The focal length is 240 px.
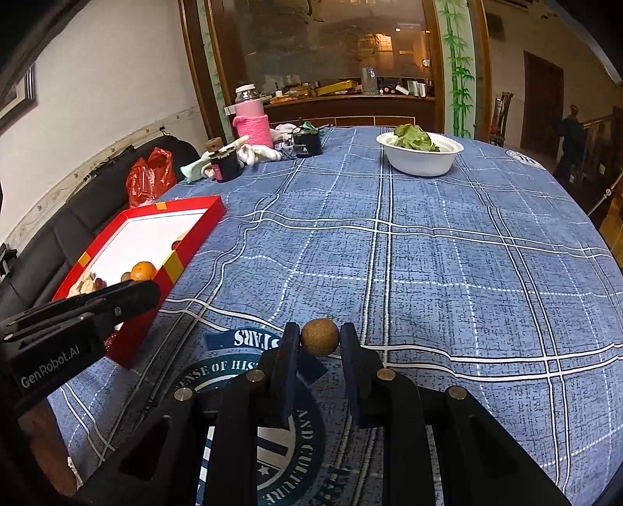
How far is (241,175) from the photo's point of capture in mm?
438

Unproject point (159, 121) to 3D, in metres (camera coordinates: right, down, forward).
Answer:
(-1.100, -1.012, 1.156)

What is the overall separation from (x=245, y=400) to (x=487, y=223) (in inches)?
11.92

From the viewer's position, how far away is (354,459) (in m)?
0.101

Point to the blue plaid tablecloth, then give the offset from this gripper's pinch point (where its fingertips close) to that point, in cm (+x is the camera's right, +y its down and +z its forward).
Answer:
[428,273], offset (9.5, -3.2, 6.4)

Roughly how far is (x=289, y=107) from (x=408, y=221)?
1.163 metres

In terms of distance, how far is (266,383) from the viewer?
74mm

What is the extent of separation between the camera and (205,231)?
0.278 m

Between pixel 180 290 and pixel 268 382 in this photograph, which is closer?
pixel 268 382

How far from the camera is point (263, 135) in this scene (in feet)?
1.612

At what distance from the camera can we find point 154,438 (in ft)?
0.143

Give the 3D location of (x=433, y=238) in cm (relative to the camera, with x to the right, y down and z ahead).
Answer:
(12.0, -3.0, 22.8)

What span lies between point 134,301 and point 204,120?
5.784ft

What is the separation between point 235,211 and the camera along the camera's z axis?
31.8cm

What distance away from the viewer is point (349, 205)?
0.937 feet

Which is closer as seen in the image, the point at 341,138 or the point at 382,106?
the point at 341,138

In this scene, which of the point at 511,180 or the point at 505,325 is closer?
the point at 505,325

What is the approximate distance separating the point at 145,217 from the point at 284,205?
0.282 m
